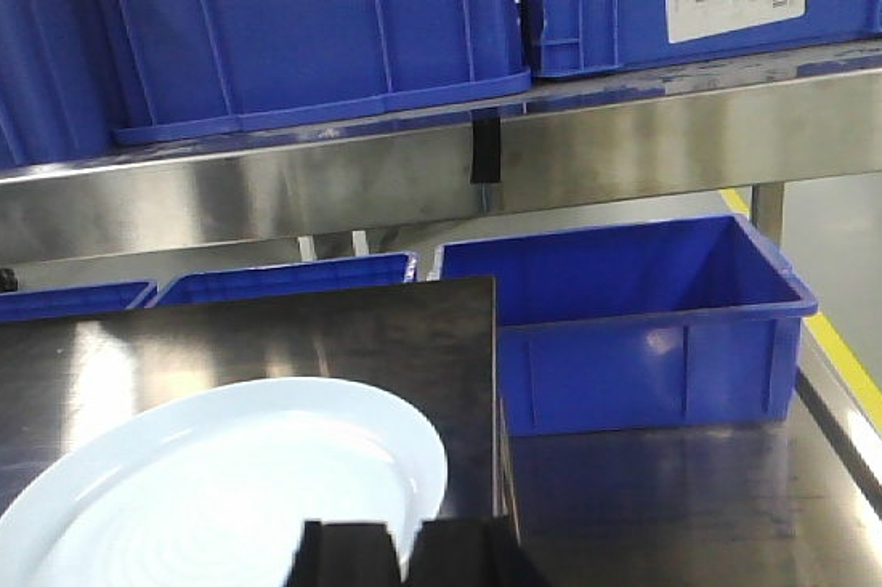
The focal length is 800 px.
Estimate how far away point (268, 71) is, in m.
0.633
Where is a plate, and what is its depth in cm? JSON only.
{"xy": [135, 568], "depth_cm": 32.7}
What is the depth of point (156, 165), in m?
0.530
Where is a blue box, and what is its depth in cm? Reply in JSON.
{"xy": [206, 64], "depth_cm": 63.7}
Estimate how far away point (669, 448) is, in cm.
103.2
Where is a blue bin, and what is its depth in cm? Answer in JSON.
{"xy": [659, 324], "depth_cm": 103.3}
